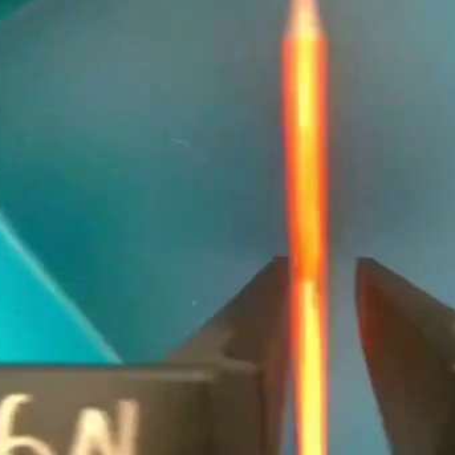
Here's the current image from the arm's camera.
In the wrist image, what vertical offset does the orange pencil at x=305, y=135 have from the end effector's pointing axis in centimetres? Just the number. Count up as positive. 3.7
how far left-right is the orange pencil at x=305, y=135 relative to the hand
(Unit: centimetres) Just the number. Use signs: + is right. -0.3
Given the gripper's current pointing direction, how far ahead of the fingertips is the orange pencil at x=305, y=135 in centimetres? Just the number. 1.3
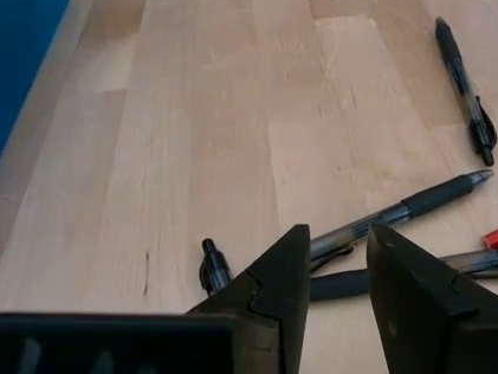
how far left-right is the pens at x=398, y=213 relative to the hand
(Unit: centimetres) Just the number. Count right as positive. 3.6
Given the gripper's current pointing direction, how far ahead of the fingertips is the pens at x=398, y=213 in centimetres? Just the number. 7.5
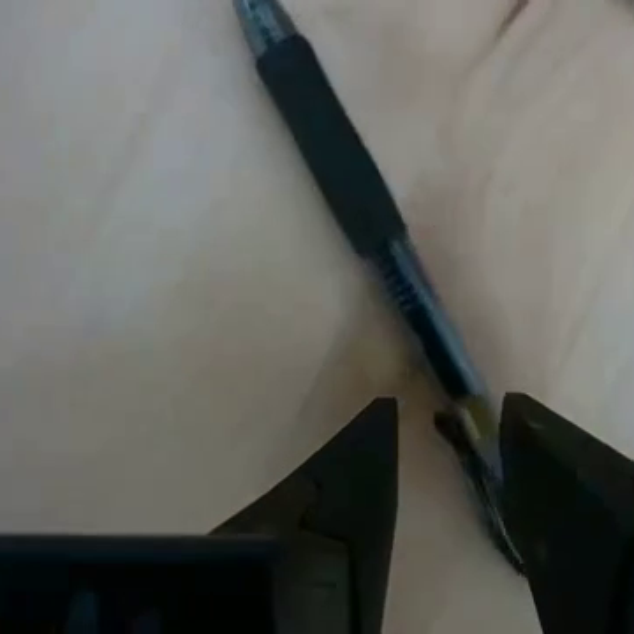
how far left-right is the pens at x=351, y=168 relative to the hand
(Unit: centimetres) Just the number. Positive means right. -1.6
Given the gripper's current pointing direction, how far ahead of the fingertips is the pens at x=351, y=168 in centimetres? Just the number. 0.9
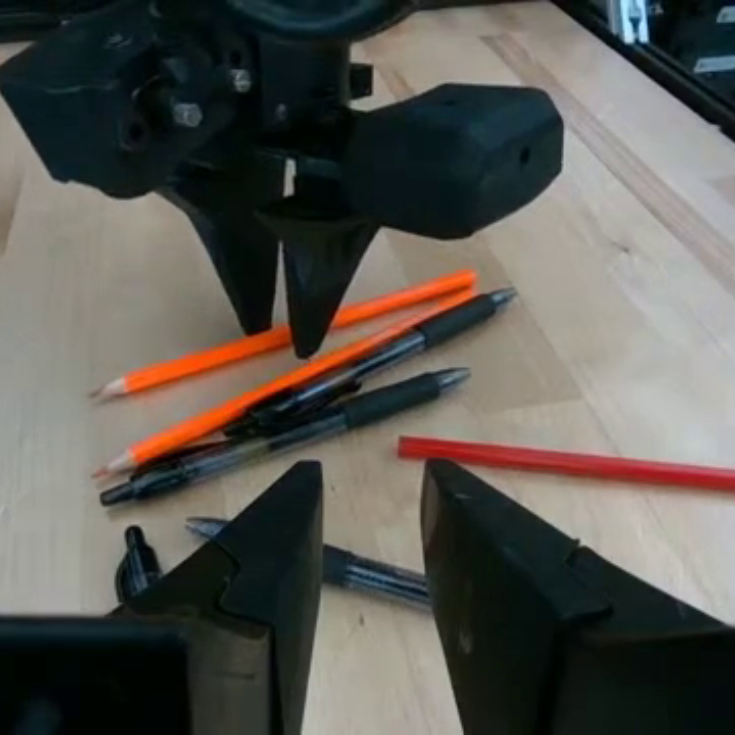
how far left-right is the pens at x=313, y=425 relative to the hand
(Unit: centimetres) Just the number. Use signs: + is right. -1.1
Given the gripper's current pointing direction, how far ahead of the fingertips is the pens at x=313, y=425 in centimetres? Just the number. 12.1
